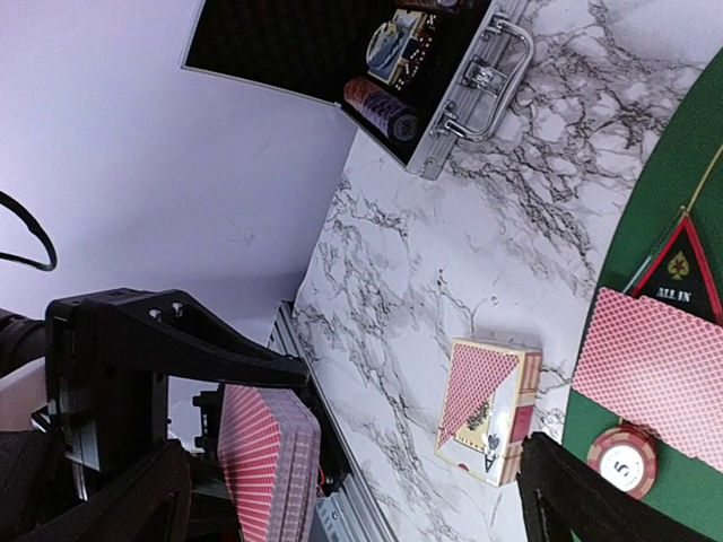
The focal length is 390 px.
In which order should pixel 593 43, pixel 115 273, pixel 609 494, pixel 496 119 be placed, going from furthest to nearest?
pixel 115 273 → pixel 496 119 → pixel 593 43 → pixel 609 494

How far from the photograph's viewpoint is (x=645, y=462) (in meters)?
0.14

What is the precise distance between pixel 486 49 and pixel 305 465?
31.1 cm

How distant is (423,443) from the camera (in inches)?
11.91

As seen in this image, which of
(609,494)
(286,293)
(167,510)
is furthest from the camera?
(286,293)

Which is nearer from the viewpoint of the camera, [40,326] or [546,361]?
[40,326]

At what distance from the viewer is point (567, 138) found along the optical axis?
0.731 feet

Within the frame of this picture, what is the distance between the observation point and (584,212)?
0.21 metres

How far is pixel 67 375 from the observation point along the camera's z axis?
0.12 meters

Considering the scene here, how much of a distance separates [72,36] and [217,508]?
504 millimetres

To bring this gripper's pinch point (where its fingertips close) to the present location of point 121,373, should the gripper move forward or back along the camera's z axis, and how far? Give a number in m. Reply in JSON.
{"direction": "forward", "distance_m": 0.036}

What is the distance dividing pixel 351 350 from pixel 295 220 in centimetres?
24.0

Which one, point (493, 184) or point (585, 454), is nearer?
point (585, 454)

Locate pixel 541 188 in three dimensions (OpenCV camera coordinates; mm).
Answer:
(129, -55, 240)

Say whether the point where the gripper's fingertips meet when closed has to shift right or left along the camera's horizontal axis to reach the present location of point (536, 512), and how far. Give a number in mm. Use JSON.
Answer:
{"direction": "right", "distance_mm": 47}

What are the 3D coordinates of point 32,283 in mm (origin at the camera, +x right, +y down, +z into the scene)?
(-479, 24, 447)

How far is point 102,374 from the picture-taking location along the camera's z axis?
0.12 meters

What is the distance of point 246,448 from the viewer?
13.4 cm

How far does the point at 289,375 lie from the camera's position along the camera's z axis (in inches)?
5.51

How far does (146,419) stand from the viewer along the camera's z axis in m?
0.14

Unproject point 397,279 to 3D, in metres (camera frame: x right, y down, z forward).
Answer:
(0.043, 0.011, 0.371)

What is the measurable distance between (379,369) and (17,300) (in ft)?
1.81

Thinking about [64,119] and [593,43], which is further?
[64,119]

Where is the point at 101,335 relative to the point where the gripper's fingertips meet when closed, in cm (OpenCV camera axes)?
(-9.0, -2.8, 2.3)

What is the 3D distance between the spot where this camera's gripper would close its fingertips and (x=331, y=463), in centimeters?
36.2

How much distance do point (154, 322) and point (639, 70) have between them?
0.29 m

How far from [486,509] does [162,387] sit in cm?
23.0
